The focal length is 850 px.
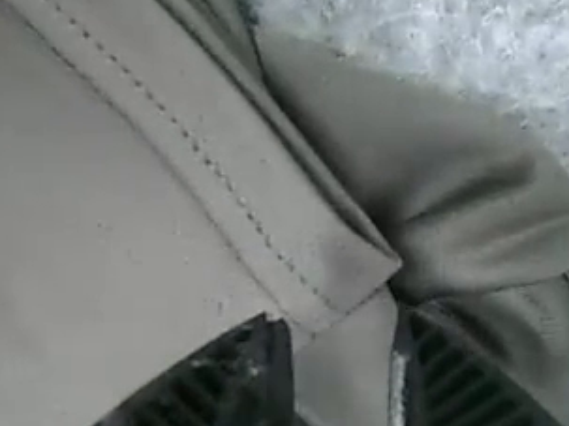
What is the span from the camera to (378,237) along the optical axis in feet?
0.500

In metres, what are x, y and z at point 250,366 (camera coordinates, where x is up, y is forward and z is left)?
(-0.021, 0.118, 0.005)

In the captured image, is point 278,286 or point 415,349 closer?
point 415,349

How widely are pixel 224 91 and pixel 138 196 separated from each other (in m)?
0.029

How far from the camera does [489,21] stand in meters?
0.150

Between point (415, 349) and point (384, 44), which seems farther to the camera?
point (384, 44)

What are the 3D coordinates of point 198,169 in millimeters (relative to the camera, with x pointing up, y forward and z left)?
(7, 149, 15)

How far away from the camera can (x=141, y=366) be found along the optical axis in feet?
0.566

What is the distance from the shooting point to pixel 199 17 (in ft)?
0.463

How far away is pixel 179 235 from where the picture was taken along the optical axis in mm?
161

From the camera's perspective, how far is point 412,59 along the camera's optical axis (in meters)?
0.153

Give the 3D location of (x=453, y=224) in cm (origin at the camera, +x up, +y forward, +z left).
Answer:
(-0.2, 15.2, -3.0)

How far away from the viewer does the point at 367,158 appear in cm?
15.5

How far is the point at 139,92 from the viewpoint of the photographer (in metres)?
0.145

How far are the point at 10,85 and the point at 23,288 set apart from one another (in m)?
0.042

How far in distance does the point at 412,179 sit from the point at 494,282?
2.4 cm

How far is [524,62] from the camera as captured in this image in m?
0.152

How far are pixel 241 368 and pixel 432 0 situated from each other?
0.242 ft

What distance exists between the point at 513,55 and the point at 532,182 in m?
0.023

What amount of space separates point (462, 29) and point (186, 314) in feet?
0.245

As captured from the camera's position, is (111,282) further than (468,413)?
Yes
